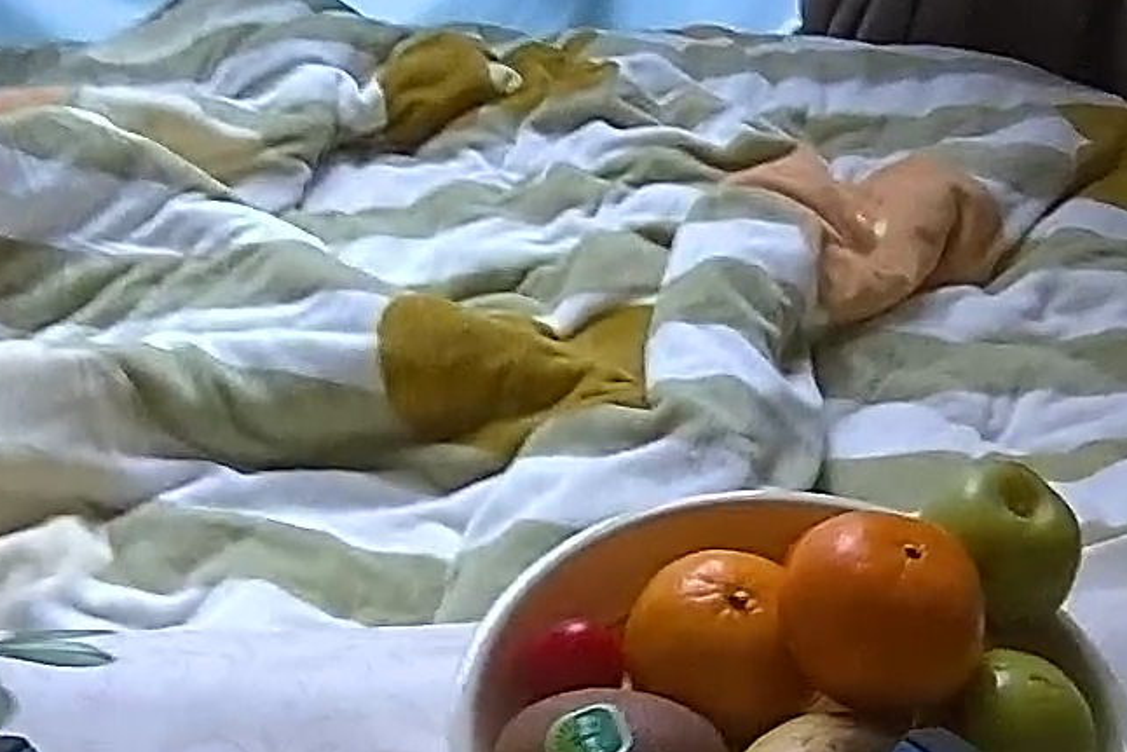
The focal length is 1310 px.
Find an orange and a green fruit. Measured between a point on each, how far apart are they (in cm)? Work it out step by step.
Orange: pixel (883, 606), depth ~ 31.3 cm
Green fruit: pixel (1019, 709), depth ~ 31.6 cm
Gap across the image ~ 5.0 cm
Depth gap = 31.6 - 31.3 = 0.3 cm
Straight-line distance = sqrt(gap across the image**2 + depth gap**2) = sqrt(5.0**2 + 0.3**2) = 5.0 cm
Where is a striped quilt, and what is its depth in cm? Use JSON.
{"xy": [264, 307], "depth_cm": 82.7}
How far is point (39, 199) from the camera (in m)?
0.896
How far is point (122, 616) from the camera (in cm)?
67.0
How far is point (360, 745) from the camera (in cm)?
38.2
